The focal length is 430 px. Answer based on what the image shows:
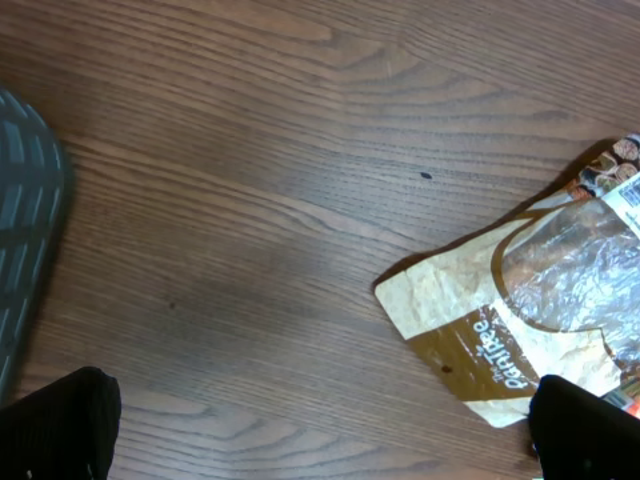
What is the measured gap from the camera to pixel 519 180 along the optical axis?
0.33m

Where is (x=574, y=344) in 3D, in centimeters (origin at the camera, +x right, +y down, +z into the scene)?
(16.6, 6.8, 27.9)

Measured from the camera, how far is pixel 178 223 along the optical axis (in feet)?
1.00

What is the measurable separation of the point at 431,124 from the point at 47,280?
0.29 m

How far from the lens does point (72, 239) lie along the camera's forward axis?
300 millimetres

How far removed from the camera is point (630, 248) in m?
0.28

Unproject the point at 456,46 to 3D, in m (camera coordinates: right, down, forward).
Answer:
(0.100, -0.142, 0.316)

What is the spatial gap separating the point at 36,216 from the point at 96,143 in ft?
0.23

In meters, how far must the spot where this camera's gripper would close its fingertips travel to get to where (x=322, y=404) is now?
0.25

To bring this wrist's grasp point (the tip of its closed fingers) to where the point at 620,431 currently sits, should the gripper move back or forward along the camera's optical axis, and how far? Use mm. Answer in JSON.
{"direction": "back", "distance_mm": 27}

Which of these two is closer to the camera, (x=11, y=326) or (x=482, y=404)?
(x=11, y=326)

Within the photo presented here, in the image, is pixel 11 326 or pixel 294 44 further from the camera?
pixel 294 44

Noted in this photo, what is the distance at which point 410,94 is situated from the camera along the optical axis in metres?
0.32

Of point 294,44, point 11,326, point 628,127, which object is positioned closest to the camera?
point 11,326

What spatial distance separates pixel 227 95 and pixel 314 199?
9.4 centimetres

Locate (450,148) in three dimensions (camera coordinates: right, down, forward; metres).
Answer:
(0.096, -0.068, 0.320)

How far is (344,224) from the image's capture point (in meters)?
0.32

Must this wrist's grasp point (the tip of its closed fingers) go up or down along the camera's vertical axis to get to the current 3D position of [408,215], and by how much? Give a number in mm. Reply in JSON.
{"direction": "up", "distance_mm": 52}

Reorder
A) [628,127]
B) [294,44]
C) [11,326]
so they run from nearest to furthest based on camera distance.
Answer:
1. [11,326]
2. [294,44]
3. [628,127]

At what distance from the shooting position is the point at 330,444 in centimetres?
32.8

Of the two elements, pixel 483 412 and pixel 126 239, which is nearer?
pixel 126 239

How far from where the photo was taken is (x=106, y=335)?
1.006 feet

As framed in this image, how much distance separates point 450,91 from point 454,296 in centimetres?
15.0

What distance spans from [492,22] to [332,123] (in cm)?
14.2

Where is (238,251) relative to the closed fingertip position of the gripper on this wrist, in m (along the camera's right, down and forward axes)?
(-0.058, -0.026, 0.216)

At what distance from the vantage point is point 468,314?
0.29 meters

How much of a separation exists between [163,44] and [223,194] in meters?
0.11
